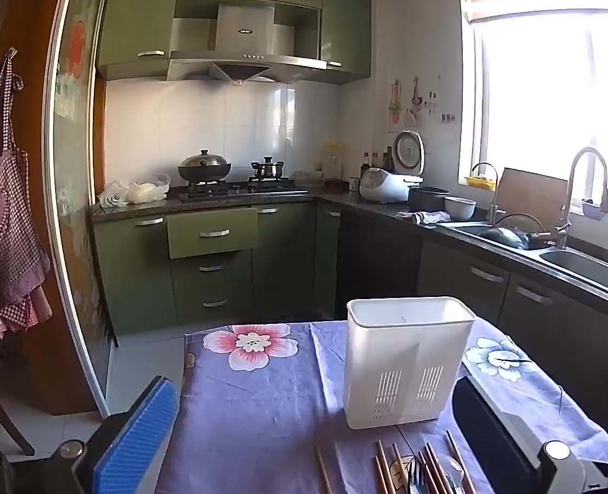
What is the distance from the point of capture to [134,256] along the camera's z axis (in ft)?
5.204

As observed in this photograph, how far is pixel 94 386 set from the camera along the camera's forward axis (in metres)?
1.061

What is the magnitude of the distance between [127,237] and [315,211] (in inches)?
42.04

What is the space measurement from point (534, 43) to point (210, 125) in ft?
6.648

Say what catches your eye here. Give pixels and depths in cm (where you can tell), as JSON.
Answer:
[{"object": "clear plastic spoon", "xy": [457, 480]}, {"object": "purple flowered cloth", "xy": [257, 420], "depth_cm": 38.0}, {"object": "double sink", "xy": [581, 264], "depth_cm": 92.0}, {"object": "white slotted utensil holder", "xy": [406, 363], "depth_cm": 33.5}]

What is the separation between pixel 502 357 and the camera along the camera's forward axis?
505 millimetres

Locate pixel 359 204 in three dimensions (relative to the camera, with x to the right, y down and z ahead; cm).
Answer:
(27.7, -21.9, 166.0)

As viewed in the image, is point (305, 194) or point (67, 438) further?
point (305, 194)

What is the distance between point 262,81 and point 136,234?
1.386m

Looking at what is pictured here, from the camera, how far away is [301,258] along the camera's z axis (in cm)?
201.1

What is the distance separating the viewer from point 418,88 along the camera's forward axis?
5.902ft

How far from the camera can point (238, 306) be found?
193.7 cm

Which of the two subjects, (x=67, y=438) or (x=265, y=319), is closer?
(x=67, y=438)

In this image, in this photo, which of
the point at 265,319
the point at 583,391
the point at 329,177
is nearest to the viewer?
the point at 583,391

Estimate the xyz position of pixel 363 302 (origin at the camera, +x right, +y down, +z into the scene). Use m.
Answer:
(0.068, 0.063, 0.375)

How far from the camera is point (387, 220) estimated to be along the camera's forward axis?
137.4 centimetres

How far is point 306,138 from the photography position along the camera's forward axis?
243.7 cm

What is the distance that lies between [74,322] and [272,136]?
1.808m
